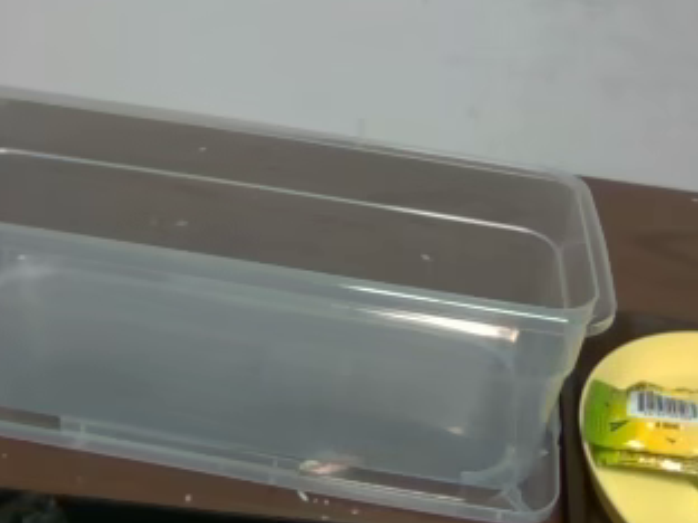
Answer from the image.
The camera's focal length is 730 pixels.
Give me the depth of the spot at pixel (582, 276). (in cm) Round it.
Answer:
~28 cm
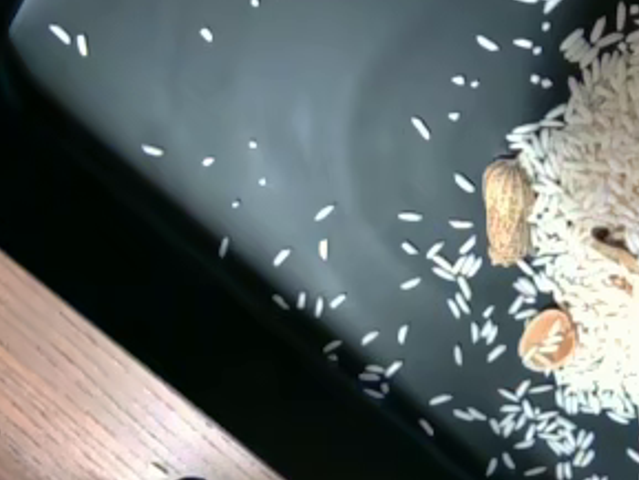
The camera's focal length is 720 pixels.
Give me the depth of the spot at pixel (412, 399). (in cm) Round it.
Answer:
~21 cm
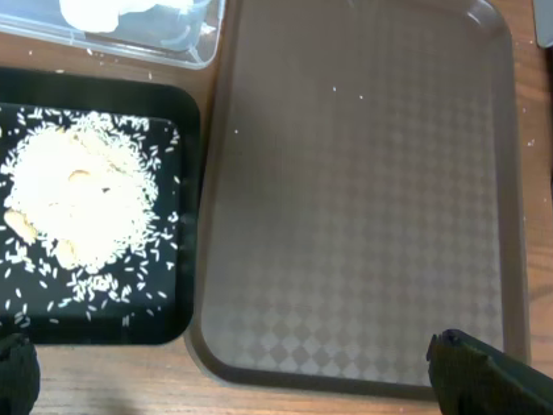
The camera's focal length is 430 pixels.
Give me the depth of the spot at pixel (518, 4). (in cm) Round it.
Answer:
~51 cm
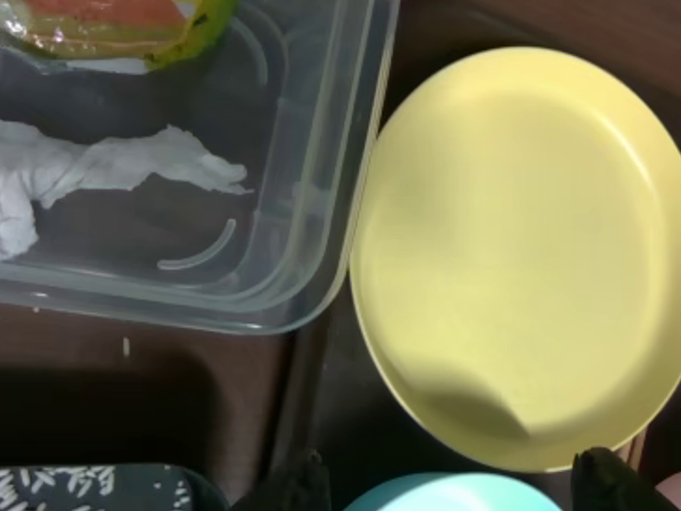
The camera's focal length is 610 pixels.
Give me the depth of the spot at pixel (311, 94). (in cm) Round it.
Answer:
~25 cm
